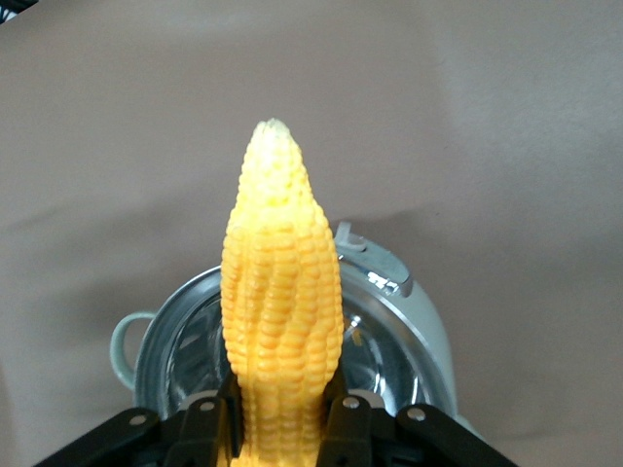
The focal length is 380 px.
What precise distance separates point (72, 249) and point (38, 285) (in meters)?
0.075

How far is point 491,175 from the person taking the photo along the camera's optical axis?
33.3cm

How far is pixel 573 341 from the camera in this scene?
12.95 inches

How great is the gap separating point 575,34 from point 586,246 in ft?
0.579

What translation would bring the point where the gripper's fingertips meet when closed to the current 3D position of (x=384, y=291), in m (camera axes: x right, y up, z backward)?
(0.054, 0.025, -0.066)

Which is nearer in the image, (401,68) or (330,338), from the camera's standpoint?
(330,338)

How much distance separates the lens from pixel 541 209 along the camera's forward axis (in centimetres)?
32.6

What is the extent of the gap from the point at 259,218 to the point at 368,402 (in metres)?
0.067

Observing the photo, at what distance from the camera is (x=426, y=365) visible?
20.9cm

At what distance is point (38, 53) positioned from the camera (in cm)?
43.0

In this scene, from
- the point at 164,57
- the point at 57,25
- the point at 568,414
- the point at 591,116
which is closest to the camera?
the point at 591,116

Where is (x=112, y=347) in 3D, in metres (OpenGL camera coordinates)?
(-0.161, -0.090, -0.300)

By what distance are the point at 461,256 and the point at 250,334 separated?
0.276m

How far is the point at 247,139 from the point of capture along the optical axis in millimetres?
383

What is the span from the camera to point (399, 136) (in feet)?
1.146

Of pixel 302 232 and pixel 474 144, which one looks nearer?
pixel 302 232

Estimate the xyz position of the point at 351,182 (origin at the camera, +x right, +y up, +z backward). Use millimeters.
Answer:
(37, 51, -364)

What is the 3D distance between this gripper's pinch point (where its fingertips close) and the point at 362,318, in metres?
0.078

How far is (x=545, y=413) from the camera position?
34.0 centimetres

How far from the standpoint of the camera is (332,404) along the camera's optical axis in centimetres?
11.8

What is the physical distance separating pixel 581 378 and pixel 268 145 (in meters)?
0.363

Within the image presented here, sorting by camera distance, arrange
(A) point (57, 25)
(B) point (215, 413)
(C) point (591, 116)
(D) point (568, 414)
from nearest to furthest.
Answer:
1. (B) point (215, 413)
2. (C) point (591, 116)
3. (D) point (568, 414)
4. (A) point (57, 25)

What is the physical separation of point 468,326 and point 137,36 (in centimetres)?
45.0

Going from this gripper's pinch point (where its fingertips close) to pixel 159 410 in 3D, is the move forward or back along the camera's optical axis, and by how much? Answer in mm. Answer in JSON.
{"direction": "forward", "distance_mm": 89}

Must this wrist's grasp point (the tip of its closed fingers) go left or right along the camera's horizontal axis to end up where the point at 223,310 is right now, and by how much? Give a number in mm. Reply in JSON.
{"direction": "left", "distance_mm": 19}

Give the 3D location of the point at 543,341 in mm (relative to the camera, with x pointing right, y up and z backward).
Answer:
(206, -95, -335)

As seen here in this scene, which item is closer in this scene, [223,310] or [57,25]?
[223,310]
